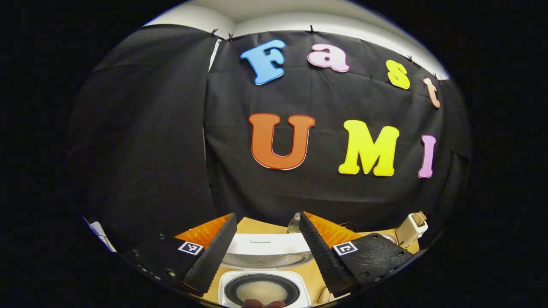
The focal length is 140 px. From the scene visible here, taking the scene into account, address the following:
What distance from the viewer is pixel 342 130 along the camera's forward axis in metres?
0.568

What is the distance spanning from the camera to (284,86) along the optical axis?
60.5 centimetres

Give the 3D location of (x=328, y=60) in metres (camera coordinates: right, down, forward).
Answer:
(0.292, -0.567, 0.501)

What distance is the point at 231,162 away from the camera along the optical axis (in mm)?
694

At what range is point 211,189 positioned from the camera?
0.755 metres

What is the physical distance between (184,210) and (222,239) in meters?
0.719

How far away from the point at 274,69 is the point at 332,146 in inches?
21.53

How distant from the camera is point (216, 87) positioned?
65.6cm

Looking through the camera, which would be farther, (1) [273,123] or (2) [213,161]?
(2) [213,161]

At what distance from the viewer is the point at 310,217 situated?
0.130 meters

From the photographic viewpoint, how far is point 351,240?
0.068 meters

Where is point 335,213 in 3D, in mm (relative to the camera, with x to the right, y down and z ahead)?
(333, 343, 608)

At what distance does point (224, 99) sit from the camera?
0.670 m

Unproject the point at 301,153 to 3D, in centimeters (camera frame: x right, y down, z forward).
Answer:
(13.3, -1.2, 62.7)

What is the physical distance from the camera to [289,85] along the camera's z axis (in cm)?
59.8

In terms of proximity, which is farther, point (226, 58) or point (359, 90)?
point (226, 58)

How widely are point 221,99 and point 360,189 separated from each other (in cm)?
92.2

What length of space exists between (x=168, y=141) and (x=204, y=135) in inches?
9.31

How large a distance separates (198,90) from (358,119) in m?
0.845

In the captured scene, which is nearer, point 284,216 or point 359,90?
point 359,90

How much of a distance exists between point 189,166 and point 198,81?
1.768ft
